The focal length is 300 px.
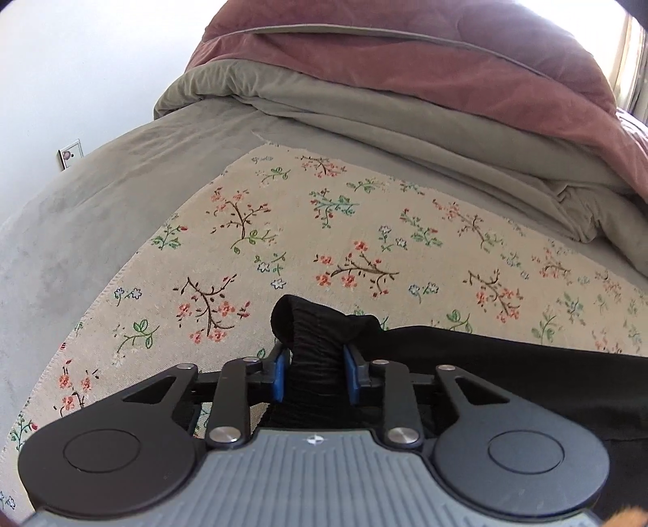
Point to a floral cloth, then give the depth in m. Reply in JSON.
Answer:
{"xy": [284, 227], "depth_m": 0.236}

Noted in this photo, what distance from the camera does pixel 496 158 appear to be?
295 mm

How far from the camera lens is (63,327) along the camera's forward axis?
0.160 metres

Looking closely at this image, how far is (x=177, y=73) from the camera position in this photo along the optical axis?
90.6 centimetres

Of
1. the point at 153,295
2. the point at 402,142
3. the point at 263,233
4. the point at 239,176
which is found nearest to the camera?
the point at 153,295

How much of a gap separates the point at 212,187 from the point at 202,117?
0.692 feet

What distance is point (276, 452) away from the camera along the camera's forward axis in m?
0.055

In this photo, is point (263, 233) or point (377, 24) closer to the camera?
point (263, 233)

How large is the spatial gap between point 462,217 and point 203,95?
1.547ft

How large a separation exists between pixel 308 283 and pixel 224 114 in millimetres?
341

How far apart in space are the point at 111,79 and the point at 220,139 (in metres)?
0.801

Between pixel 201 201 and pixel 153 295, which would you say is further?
pixel 201 201

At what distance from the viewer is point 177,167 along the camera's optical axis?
0.284 metres

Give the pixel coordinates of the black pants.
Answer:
(506,365)

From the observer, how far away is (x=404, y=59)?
302 mm

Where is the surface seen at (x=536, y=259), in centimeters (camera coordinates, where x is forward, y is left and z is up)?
(23.8, -21.9, 1.7)

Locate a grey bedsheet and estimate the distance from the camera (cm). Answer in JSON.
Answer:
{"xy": [101, 195], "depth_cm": 24.6}

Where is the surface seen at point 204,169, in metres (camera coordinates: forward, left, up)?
(0.284, 0.116, 0.111)

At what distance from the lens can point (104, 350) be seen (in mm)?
158

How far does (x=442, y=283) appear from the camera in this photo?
21.1 cm
